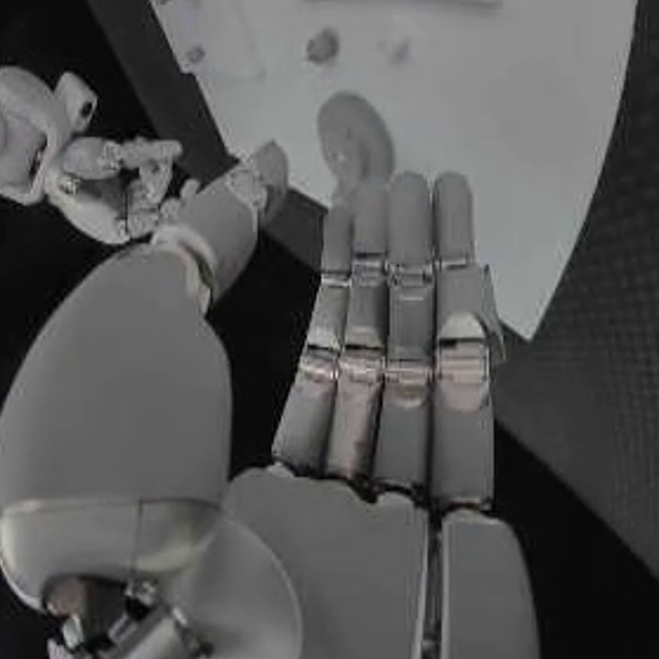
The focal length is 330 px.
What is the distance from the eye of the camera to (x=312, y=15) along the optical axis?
158mm

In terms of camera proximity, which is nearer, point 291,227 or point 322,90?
point 322,90

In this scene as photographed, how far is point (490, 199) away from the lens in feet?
0.561

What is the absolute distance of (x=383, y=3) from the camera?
0.420 feet

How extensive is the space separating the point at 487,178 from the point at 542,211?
0.033m

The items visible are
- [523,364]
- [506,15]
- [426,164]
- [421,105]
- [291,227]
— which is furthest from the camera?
[291,227]

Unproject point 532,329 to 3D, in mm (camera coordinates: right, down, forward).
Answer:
(147, 3, 211)

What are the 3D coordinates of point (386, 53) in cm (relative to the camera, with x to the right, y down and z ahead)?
(3.2, -10.4, 13.2)

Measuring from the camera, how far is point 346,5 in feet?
0.464

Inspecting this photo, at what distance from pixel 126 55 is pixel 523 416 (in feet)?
2.409

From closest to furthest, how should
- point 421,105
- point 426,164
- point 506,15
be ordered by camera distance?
point 506,15, point 421,105, point 426,164

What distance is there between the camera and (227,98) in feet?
0.971

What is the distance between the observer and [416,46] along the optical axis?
0.443 ft

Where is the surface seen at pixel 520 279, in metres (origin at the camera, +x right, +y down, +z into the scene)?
(0.125, -0.023, 0.192)

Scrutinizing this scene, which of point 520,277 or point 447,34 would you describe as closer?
point 447,34

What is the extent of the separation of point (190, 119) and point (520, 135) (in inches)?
18.27

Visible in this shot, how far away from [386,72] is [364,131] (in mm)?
34

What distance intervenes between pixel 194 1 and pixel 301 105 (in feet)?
0.391

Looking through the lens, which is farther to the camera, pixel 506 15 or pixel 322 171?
pixel 322 171

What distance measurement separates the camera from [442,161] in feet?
0.580

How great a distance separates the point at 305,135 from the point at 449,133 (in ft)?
0.461

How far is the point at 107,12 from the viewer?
336mm

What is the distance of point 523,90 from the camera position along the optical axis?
0.117 metres
